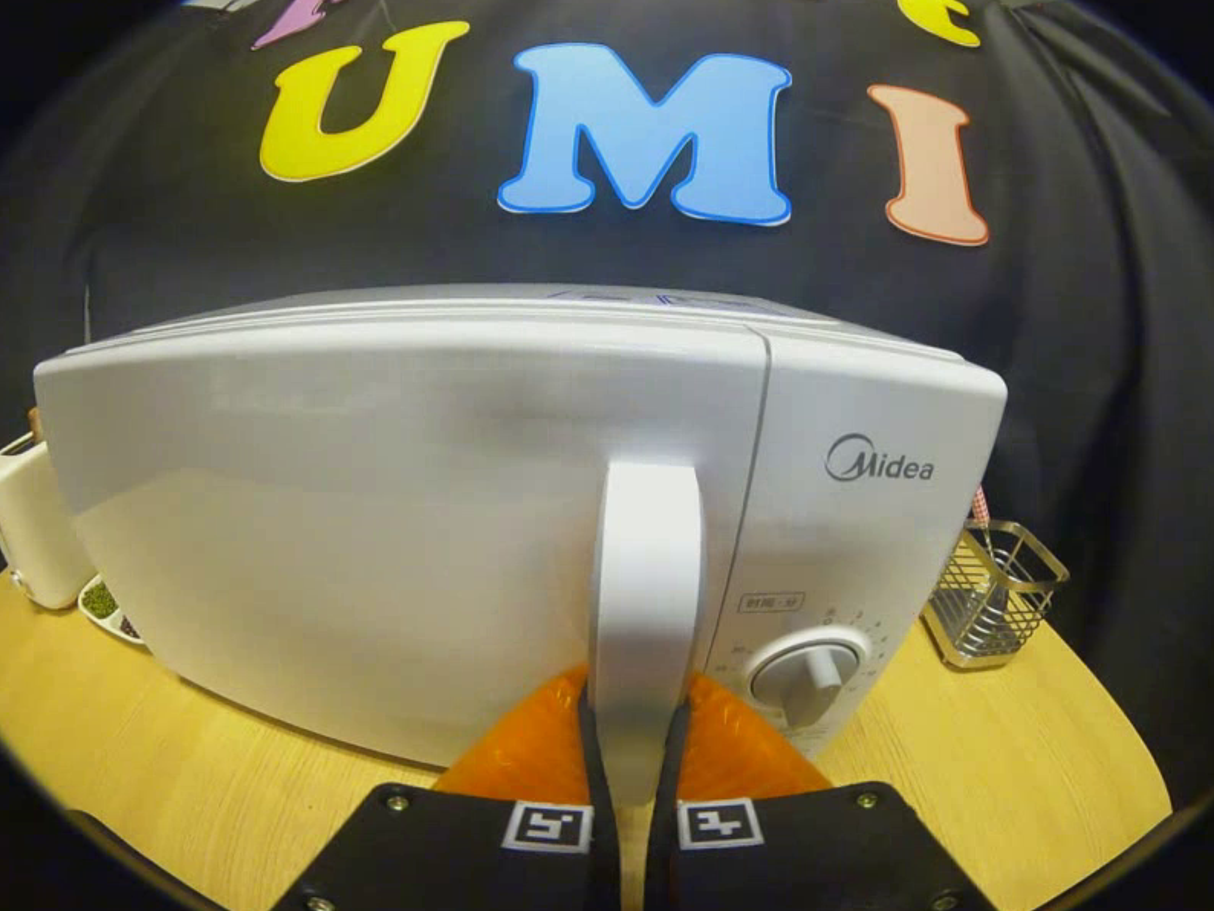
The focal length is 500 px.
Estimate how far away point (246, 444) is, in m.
0.109
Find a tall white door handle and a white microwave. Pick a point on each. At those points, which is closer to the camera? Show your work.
Tall white door handle: at (647, 578), depth ≈ 9.7 cm
White microwave: at (376, 518), depth ≈ 11.8 cm
Depths: 9.7 < 11.8
Answer: tall white door handle
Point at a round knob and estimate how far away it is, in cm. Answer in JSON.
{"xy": [806, 674], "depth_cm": 13.2}
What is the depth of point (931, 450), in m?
0.109
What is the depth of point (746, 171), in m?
0.473
